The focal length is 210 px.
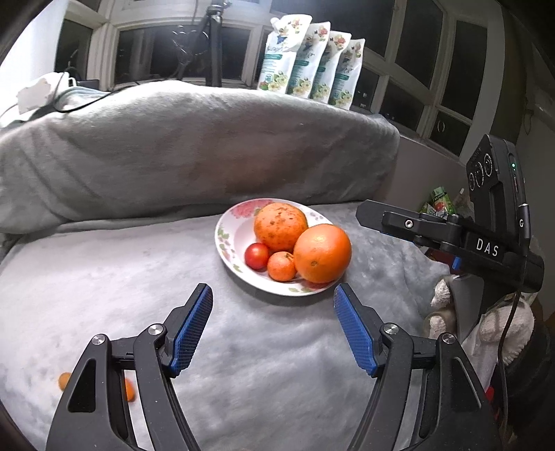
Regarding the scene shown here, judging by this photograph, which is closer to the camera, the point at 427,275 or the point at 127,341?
the point at 127,341

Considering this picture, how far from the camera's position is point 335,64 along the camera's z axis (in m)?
0.39

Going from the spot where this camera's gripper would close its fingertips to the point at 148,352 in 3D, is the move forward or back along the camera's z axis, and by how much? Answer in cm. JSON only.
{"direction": "back", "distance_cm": 7.2}

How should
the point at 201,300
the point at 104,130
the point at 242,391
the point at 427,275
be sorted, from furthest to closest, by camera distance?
the point at 427,275
the point at 104,130
the point at 242,391
the point at 201,300

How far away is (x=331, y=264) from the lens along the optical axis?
8.08 inches

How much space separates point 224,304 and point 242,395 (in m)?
0.10

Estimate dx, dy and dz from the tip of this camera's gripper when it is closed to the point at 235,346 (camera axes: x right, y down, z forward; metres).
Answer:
(-0.037, 0.079, 0.055)

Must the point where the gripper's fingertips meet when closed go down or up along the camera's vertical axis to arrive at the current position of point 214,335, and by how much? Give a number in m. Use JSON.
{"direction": "down", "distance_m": 0.071}

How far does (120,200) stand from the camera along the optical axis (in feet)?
0.82

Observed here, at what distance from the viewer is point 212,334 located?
19.0 centimetres

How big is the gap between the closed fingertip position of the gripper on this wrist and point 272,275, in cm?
11.5

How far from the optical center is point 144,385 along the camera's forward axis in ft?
0.14

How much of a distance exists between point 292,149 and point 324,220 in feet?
0.41

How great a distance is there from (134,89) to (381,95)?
1.48m

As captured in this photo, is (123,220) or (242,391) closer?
(242,391)

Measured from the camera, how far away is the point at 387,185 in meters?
0.49

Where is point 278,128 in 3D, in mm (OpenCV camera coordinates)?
(8, -149, 286)

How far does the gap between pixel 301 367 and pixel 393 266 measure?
0.23m

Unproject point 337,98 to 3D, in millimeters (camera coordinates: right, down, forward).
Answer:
(172, -354, 474)

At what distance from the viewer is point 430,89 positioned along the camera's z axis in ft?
3.78

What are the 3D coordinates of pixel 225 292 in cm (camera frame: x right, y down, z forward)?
(-5.5, 7.1, 23.4)

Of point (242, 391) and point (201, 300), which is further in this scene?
point (242, 391)

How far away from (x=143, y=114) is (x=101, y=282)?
0.701 feet

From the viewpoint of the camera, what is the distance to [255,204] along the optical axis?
33.2cm

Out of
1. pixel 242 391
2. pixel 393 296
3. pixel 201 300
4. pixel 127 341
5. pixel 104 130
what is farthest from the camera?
pixel 393 296

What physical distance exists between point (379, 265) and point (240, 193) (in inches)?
9.96

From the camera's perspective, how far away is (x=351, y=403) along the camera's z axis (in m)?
0.14
